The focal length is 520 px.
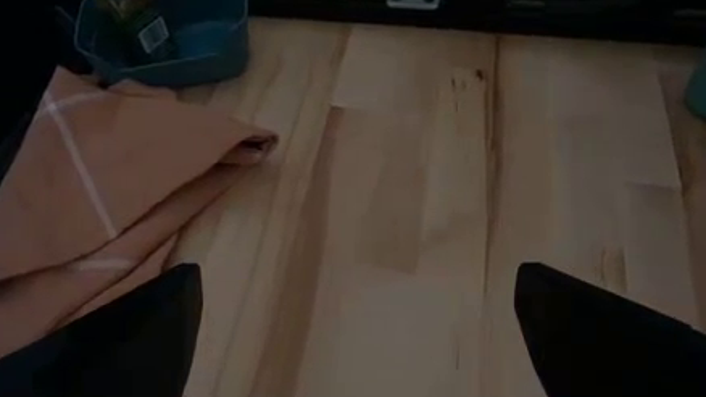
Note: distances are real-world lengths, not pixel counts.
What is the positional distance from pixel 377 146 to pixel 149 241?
0.197 metres

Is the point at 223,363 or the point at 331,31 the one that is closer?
the point at 223,363

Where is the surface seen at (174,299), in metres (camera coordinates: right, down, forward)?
(-0.030, 0.017, 0.086)

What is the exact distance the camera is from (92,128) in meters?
0.434

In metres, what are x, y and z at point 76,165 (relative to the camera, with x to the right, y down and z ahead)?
(-0.228, -0.027, 0.415)

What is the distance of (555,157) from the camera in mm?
428

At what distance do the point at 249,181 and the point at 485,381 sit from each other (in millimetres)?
231

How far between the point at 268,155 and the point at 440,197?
14.6 centimetres

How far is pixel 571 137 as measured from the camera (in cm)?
43.8

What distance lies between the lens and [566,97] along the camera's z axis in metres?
0.465

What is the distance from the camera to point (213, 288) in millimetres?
370

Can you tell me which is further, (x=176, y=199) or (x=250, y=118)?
(x=250, y=118)

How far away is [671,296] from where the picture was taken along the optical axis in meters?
0.357

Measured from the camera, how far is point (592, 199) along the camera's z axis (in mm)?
403

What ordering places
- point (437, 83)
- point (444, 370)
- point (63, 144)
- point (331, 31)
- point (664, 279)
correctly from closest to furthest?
point (444, 370)
point (664, 279)
point (63, 144)
point (437, 83)
point (331, 31)

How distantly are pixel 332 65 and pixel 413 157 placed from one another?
0.135 meters

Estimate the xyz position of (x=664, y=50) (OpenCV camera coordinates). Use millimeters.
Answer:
(283, -134, 494)

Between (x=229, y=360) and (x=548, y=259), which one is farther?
(x=548, y=259)

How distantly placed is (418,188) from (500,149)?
78 millimetres

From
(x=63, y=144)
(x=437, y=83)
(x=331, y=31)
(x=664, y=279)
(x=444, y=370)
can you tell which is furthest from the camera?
(x=331, y=31)

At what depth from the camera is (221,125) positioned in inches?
15.77

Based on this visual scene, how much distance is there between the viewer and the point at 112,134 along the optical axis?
43.1 centimetres

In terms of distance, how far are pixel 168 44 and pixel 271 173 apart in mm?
173
